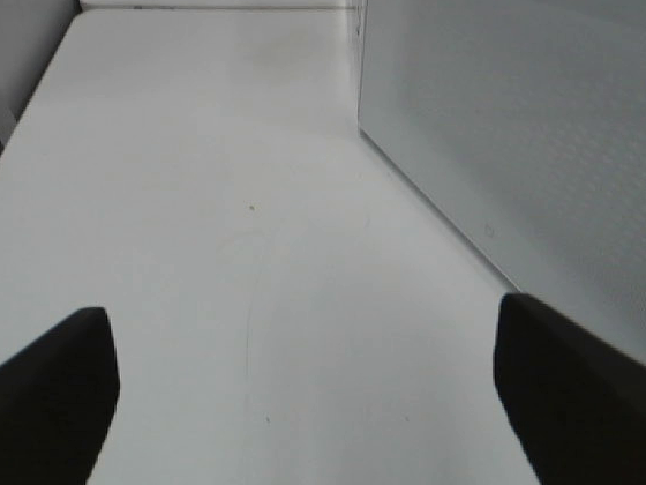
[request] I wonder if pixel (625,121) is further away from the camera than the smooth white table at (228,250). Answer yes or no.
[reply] no
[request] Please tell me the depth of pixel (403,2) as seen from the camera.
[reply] 41.8 cm
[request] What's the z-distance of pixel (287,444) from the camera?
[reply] 36.8 cm
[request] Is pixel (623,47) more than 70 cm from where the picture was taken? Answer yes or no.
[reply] no
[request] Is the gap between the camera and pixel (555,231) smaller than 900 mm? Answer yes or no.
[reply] yes
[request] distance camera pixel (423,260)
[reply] 46.0 cm
